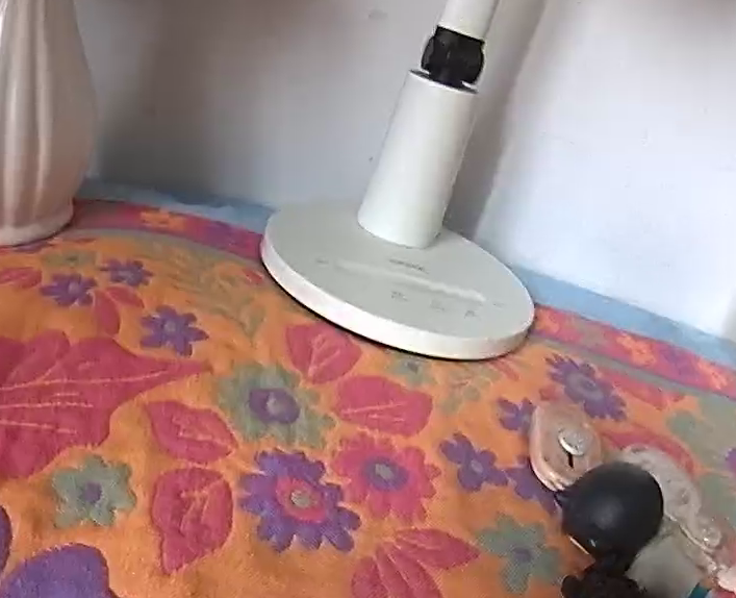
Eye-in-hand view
(1) Need the camera-distance difference: the spot at pixel (160, 258) minus the spot at pixel (357, 566). No need to be exact.
Solution: 0.13 m.
(2) How far does the camera sit from the spot at pixel (236, 172)? No need to be exact.
Solution: 0.45 m.
(3) Looking at this photo, what's the depth of the spot at pixel (653, 181)? No need to be exact.
Solution: 0.47 m.
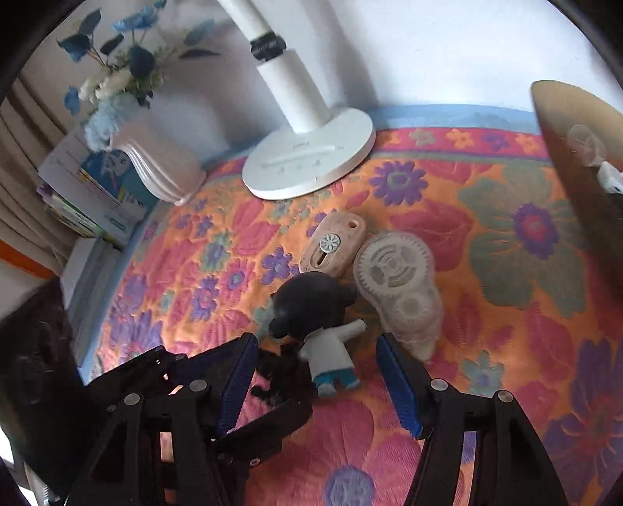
(4) Need the camera-distance difference: the spot at pixel (136, 287) minus the spot at pixel (254, 459). No need to be exact.
Solution: 0.19 m.
(5) How far does the camera sit from the spot at pixel (439, 288)? No need to be exact.
Solution: 0.13 m.
(6) Looking at this photo, what's the depth of the spot at pixel (352, 221)? No need to be exact.
Solution: 0.16 m.
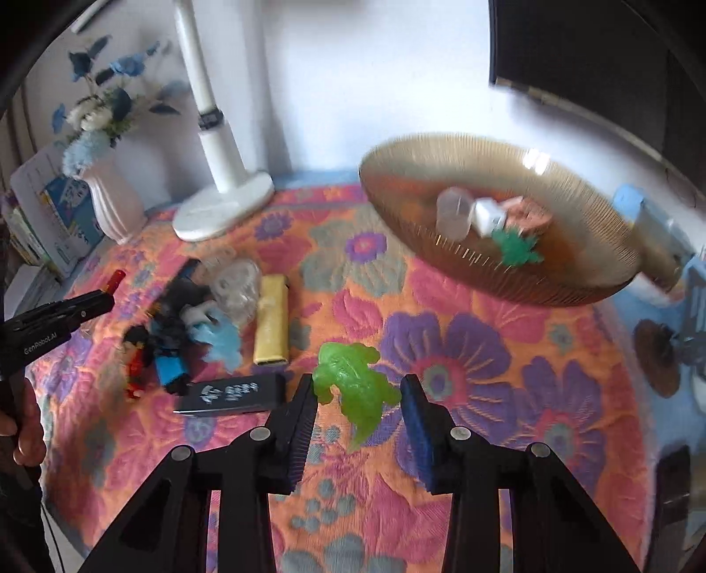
(7) Need the camera-distance difference: the spot at pixel (539, 196) minus the spot at pixel (429, 302). No need to be exact.
Solution: 0.05 m.
(8) How far does the camera sit from the spot at pixel (400, 454)? No need to be exact.
Solution: 0.14 m.
(9) Looking at this photo, what's the depth of the spot at pixel (445, 279)? No need to be exact.
Solution: 0.22 m.
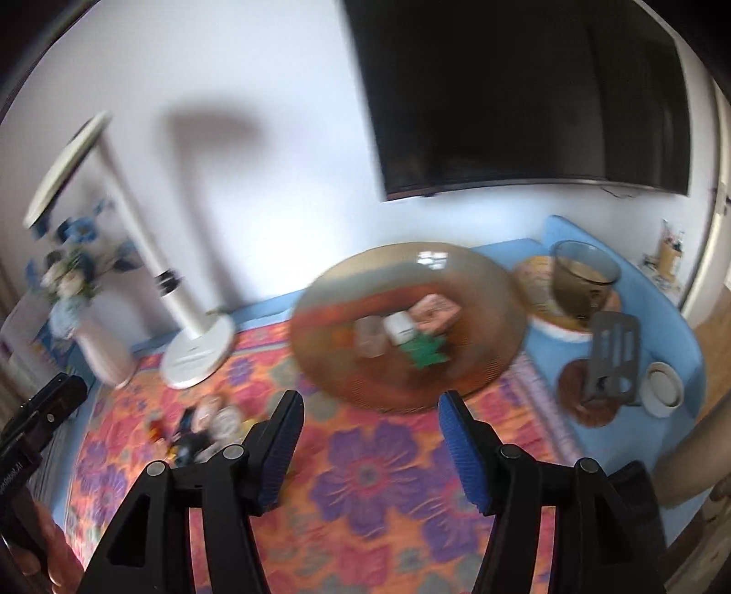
(10) Need the camera-distance difference: the spot at pixel (191, 211) minus the spot at pixel (607, 332). No need to be exact.
Solution: 0.17 m.
(11) How far does the camera sit from the spot at pixel (450, 176)? No need to be exact.
Solution: 0.32 m.
(12) Looking at this photo, what's the depth of the spot at pixel (421, 507)? No need to be exact.
Solution: 0.21 m.
